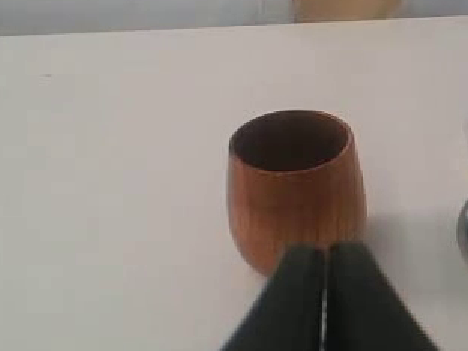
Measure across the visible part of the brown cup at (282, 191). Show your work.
Actual size ≈ 7.0 cm
Edges: (228, 199), (362, 180)
Apparent size = √((362 - 228)² + (199 - 180)²) = 135 px
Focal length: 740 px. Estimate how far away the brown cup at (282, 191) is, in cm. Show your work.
Distance = focal length · actual size / apparent size = 740 · 7.0 / 135 = 38.4 cm
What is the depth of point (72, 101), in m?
0.597
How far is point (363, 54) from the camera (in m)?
0.647
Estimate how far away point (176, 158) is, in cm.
51.8
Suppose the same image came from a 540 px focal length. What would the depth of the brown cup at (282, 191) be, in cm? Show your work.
Distance = focal length · actual size / apparent size = 540 · 7.0 / 135 = 28.0 cm
